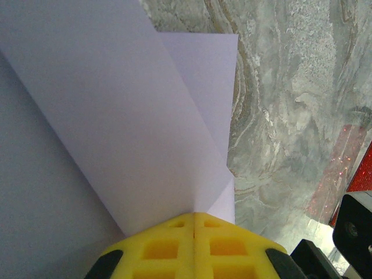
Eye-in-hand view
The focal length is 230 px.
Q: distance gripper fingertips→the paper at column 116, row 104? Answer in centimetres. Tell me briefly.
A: My estimate: 5.9 centimetres.
